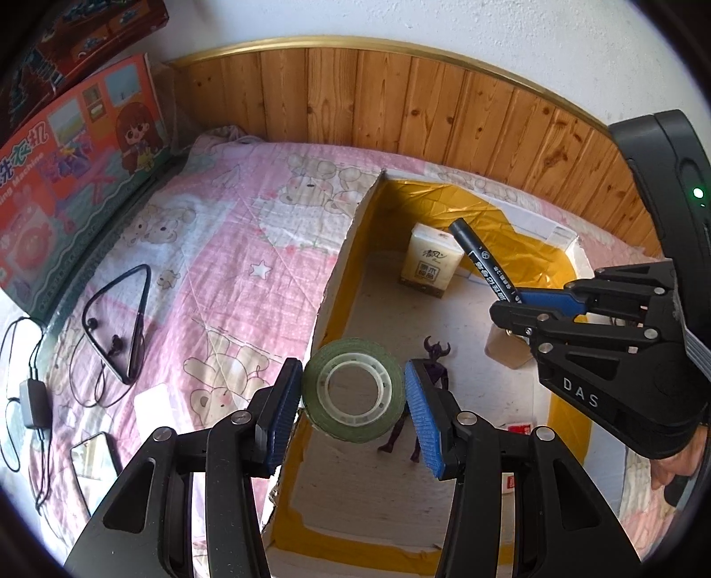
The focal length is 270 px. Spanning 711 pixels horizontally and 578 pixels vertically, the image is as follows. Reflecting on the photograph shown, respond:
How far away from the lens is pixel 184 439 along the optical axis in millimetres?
69

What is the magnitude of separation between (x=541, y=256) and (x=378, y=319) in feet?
0.650

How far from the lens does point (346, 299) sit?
23.1cm

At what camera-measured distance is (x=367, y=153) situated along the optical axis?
0.449 m

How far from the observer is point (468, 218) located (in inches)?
9.84

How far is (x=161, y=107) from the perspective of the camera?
1.245ft

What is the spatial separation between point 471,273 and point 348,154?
11.95 inches

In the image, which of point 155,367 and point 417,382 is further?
point 155,367

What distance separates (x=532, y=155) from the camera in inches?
15.71

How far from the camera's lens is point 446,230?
269 millimetres

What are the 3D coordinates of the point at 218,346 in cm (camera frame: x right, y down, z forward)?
(-13.5, 5.3, 25.1)

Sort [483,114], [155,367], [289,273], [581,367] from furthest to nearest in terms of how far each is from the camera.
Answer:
[483,114] > [289,273] > [155,367] > [581,367]

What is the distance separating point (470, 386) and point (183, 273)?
1.158 feet

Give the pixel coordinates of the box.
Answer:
(346, 250)

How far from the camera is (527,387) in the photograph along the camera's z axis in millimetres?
242

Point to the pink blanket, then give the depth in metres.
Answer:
(222, 249), 0.322 metres

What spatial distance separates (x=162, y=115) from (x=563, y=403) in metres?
0.812

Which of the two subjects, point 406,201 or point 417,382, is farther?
point 406,201

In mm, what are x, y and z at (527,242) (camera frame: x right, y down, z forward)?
(188, -55, 247)
